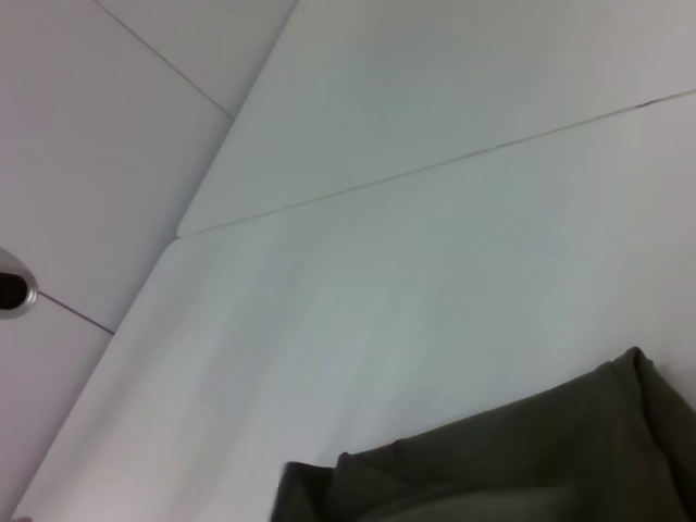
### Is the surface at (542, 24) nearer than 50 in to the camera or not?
yes

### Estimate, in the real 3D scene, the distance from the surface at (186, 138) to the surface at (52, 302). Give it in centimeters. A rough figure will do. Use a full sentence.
From the surface at (186, 138) to the surface at (52, 302) it is 31 cm.

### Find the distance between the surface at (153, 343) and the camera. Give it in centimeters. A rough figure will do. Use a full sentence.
From the viewpoint of this photo, the surface at (153, 343) is 80 cm away.

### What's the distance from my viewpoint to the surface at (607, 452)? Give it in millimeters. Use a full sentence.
The range from the camera to the surface at (607, 452) is 304 mm.

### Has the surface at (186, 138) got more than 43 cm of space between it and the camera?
yes

